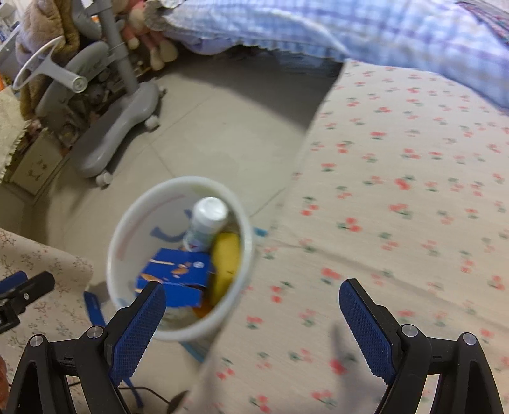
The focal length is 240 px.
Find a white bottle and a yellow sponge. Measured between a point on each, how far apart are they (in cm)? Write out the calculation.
White bottle: pixel (209, 211), depth ≈ 24.3 cm
Yellow sponge: pixel (225, 253), depth ≈ 25.1 cm
Offset in the image plane ≈ 4.7 cm
Depth offset = 25.1 − 24.3 = 0.8 cm
Distance = √(offset in the image plane² + depth offset²) = √(4.7² + 0.8²) = 4.8 cm
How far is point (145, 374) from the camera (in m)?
0.454
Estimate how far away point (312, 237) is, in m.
0.189
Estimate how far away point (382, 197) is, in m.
0.181
